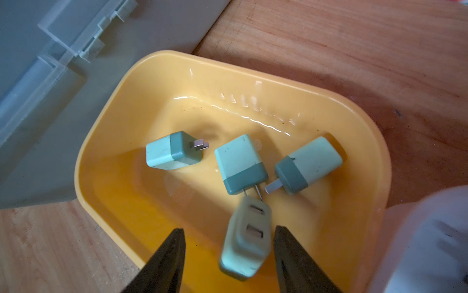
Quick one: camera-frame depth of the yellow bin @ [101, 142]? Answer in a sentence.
The yellow bin has a depth from the camera of 17.9 cm.

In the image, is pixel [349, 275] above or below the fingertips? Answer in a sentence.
Pixel [349, 275] appears below the fingertips in the image.

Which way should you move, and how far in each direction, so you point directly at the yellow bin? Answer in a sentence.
For the TCP to aim directly at the yellow bin, the required in-plane correction is 14.0 cm to the left and 0.8 cm up.

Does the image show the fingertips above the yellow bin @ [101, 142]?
No.

